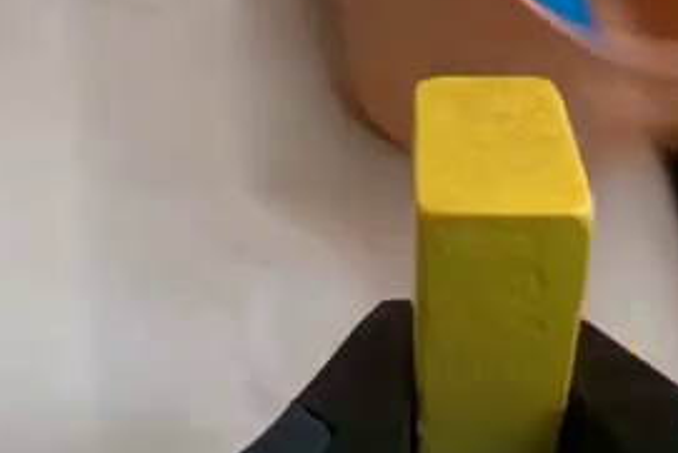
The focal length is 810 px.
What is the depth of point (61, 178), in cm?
26.1
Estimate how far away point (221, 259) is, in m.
0.274
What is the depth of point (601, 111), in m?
0.267
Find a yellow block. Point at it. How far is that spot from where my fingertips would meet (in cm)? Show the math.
Where the fingertips would meet: at (474, 331), depth ≈ 10.9 cm
Yellow block: at (501, 316), depth ≈ 7.3 cm
Forward = object depth - fingertip depth = 7.3 - 10.9 = -3.6 cm
Right of the fingertips ≈ -0.1 cm
Down from the fingertips ≈ -0.7 cm
Straight-line distance = sqrt(forward^2 + right^2 + down^2) = sqrt((-3.6)^2 + (-0.1)^2 + (-0.7)^2) = 3.7 cm
